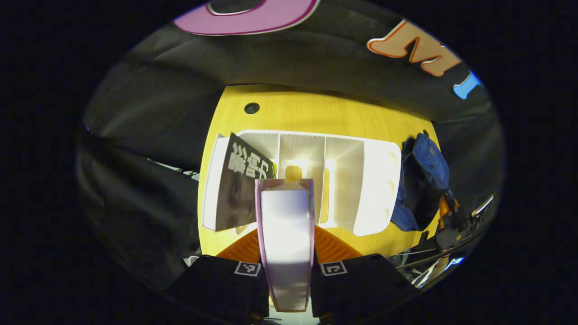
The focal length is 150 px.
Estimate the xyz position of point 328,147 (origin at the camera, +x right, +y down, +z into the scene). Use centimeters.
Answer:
(8.7, -4.5, 31.2)

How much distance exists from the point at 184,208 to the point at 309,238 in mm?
879

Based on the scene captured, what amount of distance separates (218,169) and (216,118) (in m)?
0.375

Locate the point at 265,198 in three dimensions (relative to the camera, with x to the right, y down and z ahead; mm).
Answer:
(-14, 23, 83)

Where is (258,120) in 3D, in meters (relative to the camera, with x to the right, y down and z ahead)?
(-0.108, -0.173, 0.468)

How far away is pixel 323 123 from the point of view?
1.574ft

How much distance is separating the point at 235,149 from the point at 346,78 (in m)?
0.401

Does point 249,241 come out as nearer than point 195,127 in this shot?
Yes

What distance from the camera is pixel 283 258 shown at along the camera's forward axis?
7.6cm

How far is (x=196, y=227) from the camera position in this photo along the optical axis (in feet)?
2.626

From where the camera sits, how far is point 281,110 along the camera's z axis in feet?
1.586

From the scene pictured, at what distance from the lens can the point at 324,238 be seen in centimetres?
10.4

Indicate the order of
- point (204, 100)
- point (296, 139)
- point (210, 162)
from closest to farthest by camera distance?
point (210, 162)
point (296, 139)
point (204, 100)

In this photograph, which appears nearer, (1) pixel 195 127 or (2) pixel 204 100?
(2) pixel 204 100

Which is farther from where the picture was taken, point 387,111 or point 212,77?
point 387,111

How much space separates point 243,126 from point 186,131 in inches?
11.12

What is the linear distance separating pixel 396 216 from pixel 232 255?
0.558 m

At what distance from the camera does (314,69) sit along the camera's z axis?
32.1cm

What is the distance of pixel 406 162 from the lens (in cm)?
42.6

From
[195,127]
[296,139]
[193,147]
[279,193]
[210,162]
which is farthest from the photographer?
[193,147]

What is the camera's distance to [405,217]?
0.374 m

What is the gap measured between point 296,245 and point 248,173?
191mm

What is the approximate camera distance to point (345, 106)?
504mm
